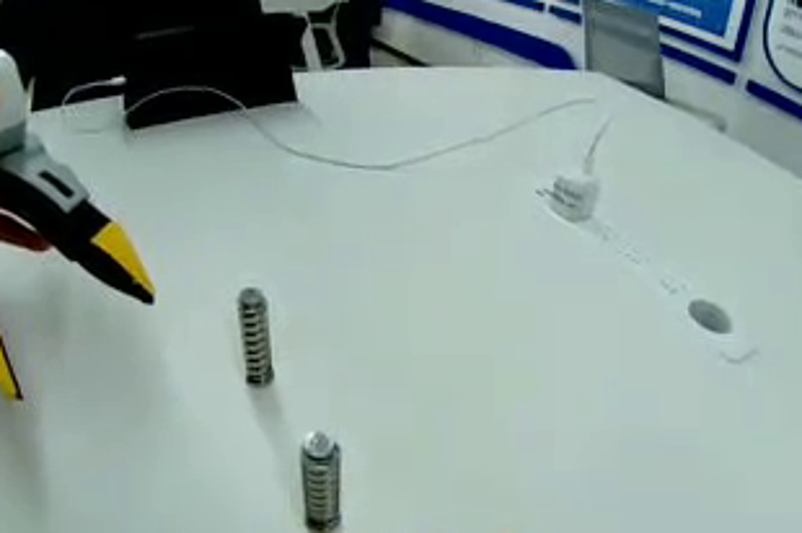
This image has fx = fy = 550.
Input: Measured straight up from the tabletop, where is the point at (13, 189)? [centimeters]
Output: It's 10.1 centimetres up.
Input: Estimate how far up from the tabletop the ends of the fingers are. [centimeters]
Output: The drop is 9.9 centimetres.
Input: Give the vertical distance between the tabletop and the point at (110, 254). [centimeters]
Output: It's 7.0 centimetres up.
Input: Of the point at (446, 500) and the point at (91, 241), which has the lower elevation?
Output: It's the point at (446, 500).
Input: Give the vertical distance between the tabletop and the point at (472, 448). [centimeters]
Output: Its height is 0.0 centimetres.
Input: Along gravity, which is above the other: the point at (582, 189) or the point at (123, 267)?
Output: It's the point at (123, 267).
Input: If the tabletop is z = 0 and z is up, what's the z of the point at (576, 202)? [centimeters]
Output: It's 2.3 centimetres up.
